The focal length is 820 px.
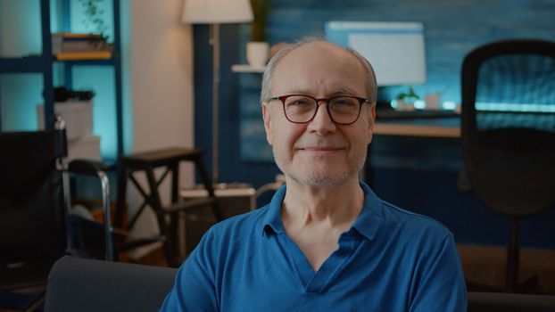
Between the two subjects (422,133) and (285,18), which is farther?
(285,18)

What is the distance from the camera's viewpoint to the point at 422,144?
467 centimetres

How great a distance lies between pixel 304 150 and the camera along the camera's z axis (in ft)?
5.05

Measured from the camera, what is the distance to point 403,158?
4719 mm

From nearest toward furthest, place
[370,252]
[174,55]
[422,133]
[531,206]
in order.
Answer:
[370,252], [531,206], [422,133], [174,55]

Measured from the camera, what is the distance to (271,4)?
484cm

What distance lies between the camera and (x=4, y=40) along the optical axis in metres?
3.72

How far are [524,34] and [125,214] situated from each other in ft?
7.66

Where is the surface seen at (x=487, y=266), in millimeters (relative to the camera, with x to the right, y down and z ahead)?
(1145, 600, 4457)

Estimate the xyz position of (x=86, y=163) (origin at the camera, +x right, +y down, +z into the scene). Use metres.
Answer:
(-0.75, 0.03, 3.20)

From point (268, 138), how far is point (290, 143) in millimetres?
114

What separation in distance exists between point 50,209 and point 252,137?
2.06 m

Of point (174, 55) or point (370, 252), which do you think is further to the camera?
point (174, 55)

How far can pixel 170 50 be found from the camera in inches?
186

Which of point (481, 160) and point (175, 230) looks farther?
point (175, 230)

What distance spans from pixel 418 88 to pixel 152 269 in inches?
129

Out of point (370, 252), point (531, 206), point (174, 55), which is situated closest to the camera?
point (370, 252)

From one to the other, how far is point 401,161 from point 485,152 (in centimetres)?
145

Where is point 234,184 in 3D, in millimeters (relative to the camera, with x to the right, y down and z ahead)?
(-249, 167, 4715)

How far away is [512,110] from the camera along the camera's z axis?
10.6 feet

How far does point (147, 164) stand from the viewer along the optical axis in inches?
150

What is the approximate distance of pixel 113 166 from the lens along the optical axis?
161 inches

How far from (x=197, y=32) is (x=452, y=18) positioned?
1538 mm
